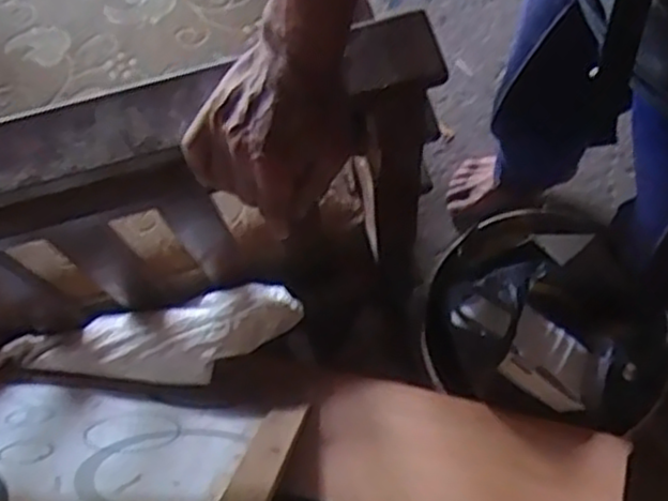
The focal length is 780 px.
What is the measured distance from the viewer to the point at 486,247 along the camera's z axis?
102.3 centimetres

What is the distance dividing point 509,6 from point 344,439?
1005mm

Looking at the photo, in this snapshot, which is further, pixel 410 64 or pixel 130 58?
pixel 130 58

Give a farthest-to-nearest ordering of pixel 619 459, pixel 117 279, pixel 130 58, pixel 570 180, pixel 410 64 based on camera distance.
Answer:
pixel 570 180 → pixel 130 58 → pixel 117 279 → pixel 619 459 → pixel 410 64

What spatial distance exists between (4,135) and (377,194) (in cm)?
32.6

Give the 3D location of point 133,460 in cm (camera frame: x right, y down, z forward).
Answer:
(-18.5, 19.5, 72.7)

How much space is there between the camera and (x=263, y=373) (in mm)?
997

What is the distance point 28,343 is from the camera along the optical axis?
0.908 metres

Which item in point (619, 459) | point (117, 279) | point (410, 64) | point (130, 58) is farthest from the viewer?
point (130, 58)

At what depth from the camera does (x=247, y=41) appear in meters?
1.009

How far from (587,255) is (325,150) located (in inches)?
19.47

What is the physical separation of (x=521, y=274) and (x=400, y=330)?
0.268 meters

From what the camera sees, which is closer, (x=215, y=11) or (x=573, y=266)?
(x=573, y=266)

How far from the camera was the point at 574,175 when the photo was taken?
52.64 inches

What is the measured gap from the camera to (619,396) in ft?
2.809

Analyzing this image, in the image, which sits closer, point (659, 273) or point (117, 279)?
point (659, 273)

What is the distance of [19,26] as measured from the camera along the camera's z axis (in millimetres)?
1054

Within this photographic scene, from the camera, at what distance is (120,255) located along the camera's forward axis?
905 millimetres

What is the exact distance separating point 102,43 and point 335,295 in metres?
0.446

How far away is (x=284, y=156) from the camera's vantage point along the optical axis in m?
0.533

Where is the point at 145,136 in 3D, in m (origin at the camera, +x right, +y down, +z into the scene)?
(-0.136, -0.082, 0.568)

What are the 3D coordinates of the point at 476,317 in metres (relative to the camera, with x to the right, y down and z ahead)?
(0.155, 0.073, 0.841)

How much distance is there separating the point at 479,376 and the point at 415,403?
9.3cm
